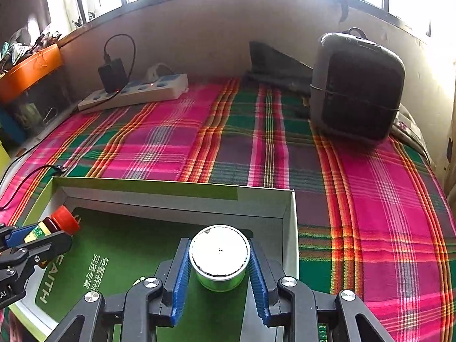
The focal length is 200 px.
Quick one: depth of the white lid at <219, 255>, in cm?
10.7 centimetres
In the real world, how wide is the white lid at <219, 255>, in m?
0.034 metres
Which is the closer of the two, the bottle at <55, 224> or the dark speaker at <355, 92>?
the bottle
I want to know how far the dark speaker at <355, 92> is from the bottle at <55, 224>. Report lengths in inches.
12.6 inches
